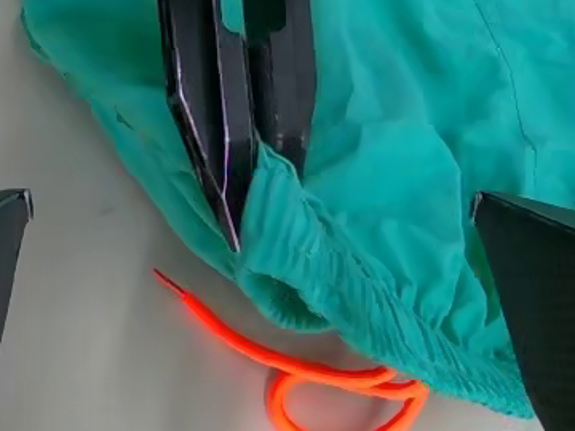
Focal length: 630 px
I need to know which is nearer the camera, the surface at (360, 112) or the orange drawstring near (321, 387).
It looks like the orange drawstring near (321, 387) is nearer.
I need to know which is nearer the camera, the surface at (417, 118) or the surface at (226, 214).
It looks like the surface at (226, 214) is nearer.
I need to know which is nearer the camera, the surface at (379, 134) or the surface at (502, 107).
It looks like the surface at (379, 134) is nearer.
I need to know which is nearer the camera, the surface at (416, 425) or the surface at (479, 27).
It looks like the surface at (416, 425) is nearer.
